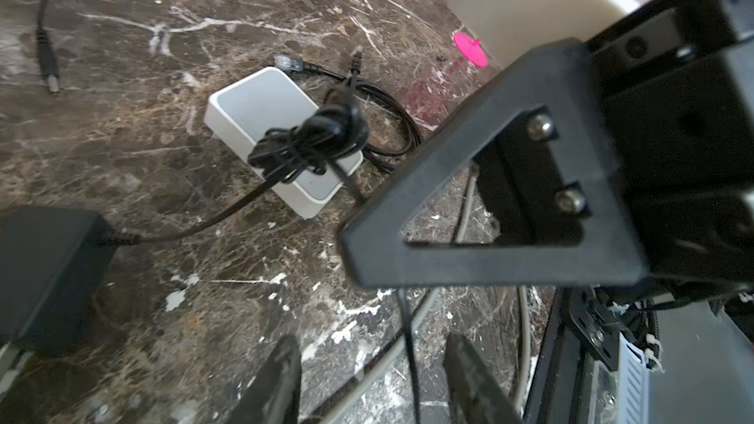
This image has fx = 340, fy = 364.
In distance from the camera, the white box at (268, 102) compared with the black power adapter at (25, 278) is farther.
In the photo, the white box at (268, 102) appears, relative to the black power adapter at (25, 278), more to the right.
Vertical direction in the photo, the black power adapter at (25, 278) to the white box at (268, 102): up.
